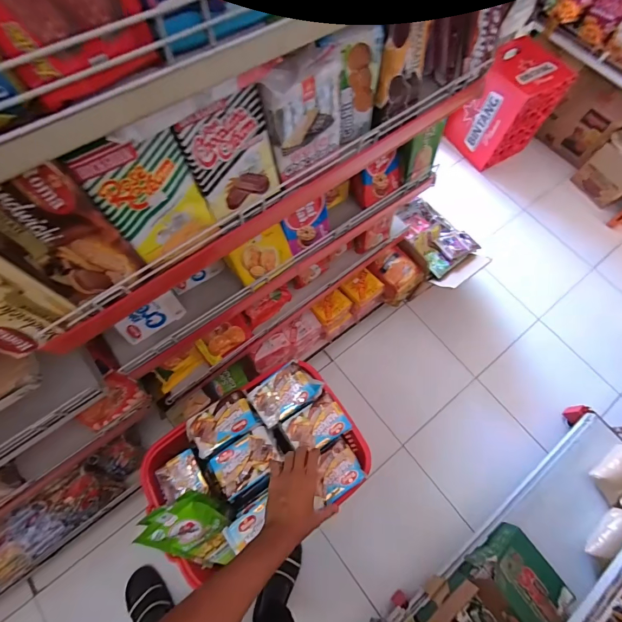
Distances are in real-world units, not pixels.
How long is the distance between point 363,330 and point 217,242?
916mm

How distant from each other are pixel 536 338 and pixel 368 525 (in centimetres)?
99.6

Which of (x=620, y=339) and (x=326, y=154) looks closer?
(x=326, y=154)

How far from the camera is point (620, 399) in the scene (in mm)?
1313

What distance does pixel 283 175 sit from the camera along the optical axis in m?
0.53

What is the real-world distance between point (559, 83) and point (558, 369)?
43.88 inches

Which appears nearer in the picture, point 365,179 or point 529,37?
point 365,179

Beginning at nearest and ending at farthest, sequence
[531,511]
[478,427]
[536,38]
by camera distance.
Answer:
[531,511] < [478,427] < [536,38]

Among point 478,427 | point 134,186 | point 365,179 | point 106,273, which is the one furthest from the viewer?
point 478,427

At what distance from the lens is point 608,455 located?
3.645ft

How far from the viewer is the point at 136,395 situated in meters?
0.87

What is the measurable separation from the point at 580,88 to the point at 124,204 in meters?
1.96

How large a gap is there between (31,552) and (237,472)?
76.9 cm

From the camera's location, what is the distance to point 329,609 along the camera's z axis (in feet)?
3.59

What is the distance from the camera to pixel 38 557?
95.1cm

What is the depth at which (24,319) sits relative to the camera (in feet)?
1.37

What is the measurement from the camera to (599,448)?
1124mm

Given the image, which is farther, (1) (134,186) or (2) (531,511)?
(2) (531,511)

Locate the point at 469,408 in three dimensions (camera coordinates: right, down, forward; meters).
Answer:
(0.618, 0.379, 1.365)

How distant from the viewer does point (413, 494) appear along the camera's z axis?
3.911 ft

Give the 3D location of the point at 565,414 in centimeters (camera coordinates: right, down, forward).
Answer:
(91.1, 37.0, 125.3)

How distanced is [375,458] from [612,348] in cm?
107.8

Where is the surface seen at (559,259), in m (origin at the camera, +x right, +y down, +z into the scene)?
(1.125, -0.234, 1.585)
